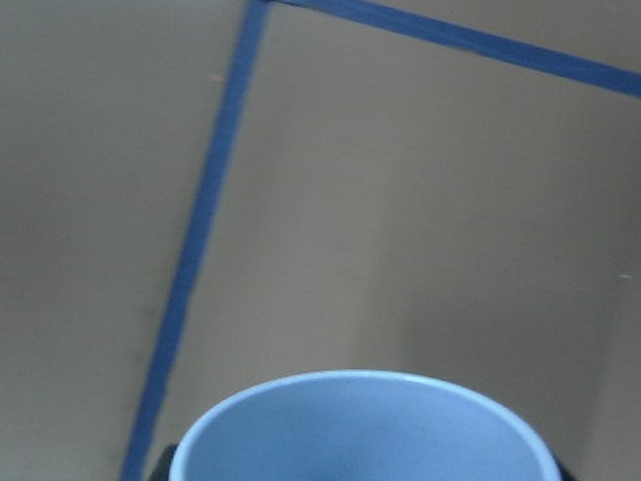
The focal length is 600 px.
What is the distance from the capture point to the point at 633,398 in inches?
10.06

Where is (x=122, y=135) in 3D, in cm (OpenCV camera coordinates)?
(-8.4, -4.4, 25.4)

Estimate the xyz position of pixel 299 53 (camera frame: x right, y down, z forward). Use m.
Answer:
(-0.009, -0.079, 0.257)

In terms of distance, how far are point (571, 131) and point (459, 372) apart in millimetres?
112

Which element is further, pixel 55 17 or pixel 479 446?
pixel 55 17

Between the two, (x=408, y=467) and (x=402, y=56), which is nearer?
(x=408, y=467)

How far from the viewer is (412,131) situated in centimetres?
25.7

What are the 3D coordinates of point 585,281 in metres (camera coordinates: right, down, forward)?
(0.112, 0.017, 0.257)

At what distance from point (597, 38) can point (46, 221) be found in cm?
24.7

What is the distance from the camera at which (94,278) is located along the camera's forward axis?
252 millimetres

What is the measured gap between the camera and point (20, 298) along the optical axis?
0.821 feet

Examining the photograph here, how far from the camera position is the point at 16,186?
0.252 m

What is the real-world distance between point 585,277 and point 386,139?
10.2cm

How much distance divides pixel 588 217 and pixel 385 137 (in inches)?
3.63

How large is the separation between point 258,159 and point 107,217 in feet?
0.224

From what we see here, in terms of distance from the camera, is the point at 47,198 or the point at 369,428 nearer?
the point at 369,428

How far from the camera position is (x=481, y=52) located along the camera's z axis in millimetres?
259

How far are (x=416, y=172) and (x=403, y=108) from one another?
28 millimetres

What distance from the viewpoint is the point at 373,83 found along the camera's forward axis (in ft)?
0.846

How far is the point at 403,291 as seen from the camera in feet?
0.836

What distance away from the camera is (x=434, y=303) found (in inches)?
10.03
